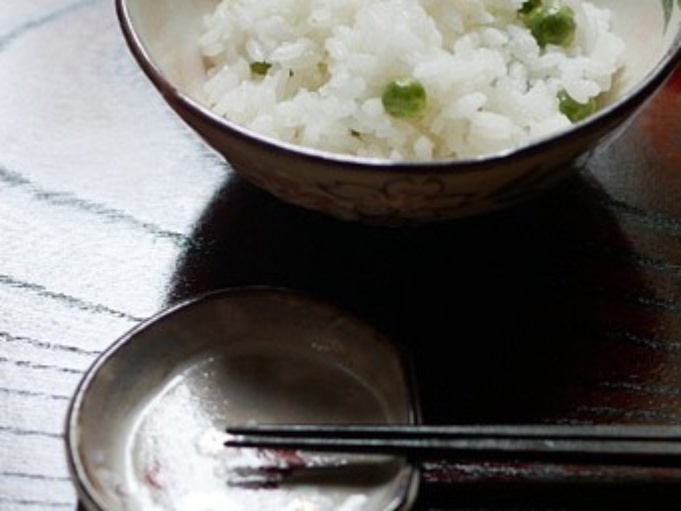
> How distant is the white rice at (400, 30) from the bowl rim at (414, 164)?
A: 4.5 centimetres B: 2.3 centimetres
A
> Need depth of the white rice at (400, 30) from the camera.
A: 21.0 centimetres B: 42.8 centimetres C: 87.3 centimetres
B
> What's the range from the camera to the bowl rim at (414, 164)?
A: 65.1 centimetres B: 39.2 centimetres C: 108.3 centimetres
B
